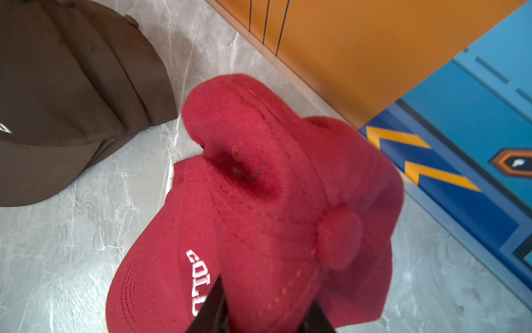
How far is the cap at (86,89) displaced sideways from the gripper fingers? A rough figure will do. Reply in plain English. The sideways correction needed to align the end effector with the cap at (86,89) is 17 cm to the left.
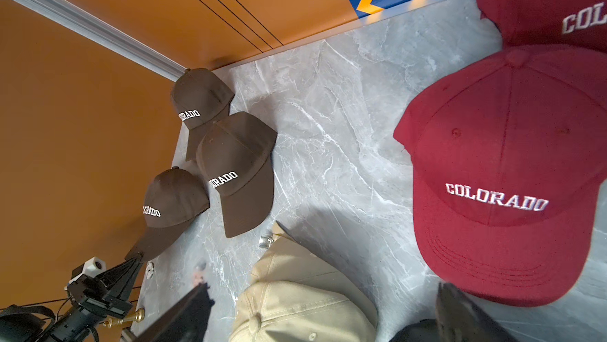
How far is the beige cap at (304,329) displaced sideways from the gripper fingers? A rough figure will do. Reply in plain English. The sideways correction needed to align the end effector with the beige cap at (304,329) is 2 cm to the left.
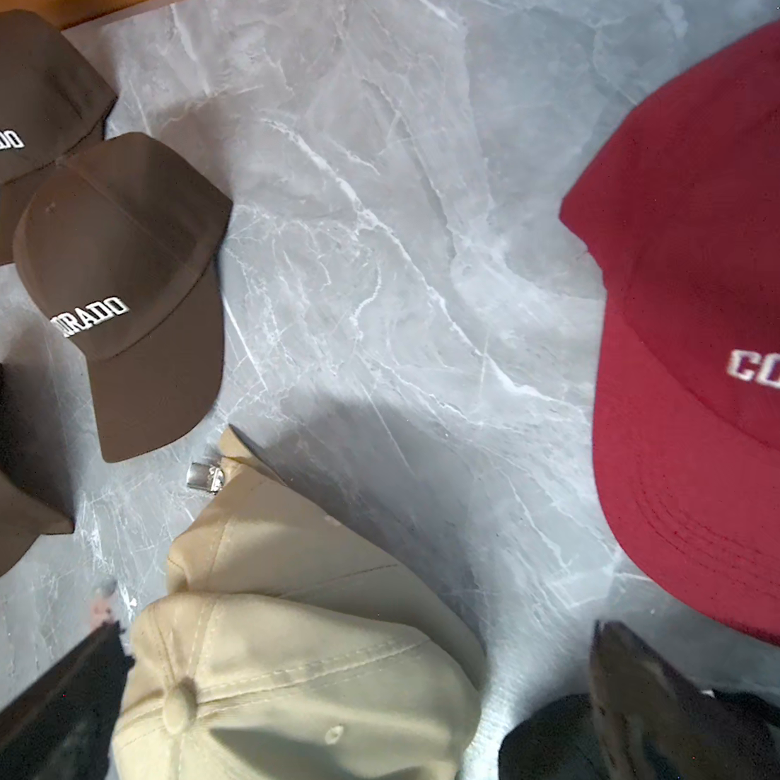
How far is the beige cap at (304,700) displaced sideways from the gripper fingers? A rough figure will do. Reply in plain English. The sideways correction needed to align the end effector with the beige cap at (304,700) is 2 cm to the left.
